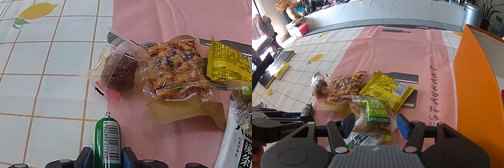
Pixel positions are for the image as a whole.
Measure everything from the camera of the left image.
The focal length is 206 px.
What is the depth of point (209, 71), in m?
0.198
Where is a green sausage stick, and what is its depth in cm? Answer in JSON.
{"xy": [107, 154], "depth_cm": 13.5}
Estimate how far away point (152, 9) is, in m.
0.259
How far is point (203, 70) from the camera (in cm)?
19.8
